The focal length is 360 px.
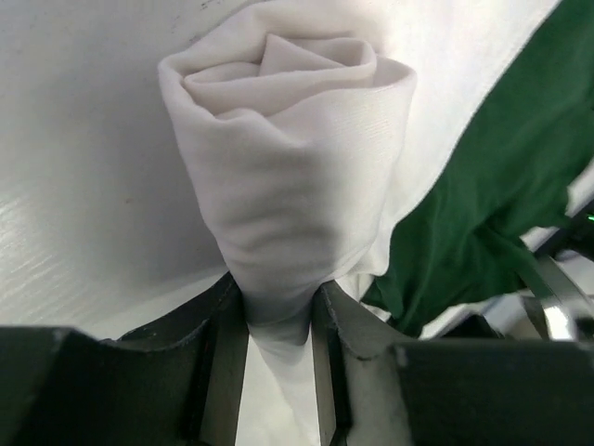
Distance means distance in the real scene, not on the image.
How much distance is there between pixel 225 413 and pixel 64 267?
2.55 inches

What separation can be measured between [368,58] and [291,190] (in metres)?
0.045

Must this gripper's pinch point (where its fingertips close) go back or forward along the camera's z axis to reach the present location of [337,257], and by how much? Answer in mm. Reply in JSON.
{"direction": "back", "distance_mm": 31}

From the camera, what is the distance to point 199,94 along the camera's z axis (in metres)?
0.097

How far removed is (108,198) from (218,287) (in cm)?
4.1

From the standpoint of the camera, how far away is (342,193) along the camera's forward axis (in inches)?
4.15

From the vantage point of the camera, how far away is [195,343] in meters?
0.068

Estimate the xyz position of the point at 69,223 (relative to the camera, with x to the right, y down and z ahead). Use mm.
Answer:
(-64, -1, 101)

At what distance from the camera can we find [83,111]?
0.088 m

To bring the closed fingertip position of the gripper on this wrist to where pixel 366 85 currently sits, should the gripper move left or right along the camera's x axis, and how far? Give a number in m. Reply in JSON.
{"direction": "right", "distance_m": 0.026}

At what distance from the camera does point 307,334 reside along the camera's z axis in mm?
143

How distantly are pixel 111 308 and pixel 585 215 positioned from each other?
0.549 meters

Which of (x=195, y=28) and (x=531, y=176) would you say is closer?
(x=195, y=28)

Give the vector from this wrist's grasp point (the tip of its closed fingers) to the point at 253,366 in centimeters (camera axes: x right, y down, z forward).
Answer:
(-1.8, 6.4, 6.0)

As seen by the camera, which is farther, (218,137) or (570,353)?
(218,137)

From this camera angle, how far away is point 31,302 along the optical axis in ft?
0.355

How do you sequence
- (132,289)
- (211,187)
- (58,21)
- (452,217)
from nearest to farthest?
(58,21) → (211,187) → (132,289) → (452,217)

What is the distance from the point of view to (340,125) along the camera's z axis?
0.317 ft

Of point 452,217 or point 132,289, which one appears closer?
point 132,289

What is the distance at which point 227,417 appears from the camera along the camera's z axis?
9.4cm

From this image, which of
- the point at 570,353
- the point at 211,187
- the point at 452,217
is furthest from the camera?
the point at 452,217

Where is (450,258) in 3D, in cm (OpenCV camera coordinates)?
(10.7, 2.3, 24.9)

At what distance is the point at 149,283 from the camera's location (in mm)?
131

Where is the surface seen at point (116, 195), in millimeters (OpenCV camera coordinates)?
(-52, -9, 105)

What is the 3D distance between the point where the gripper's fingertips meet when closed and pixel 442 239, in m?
0.125

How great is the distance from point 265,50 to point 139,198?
5.7cm

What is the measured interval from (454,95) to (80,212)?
0.155m
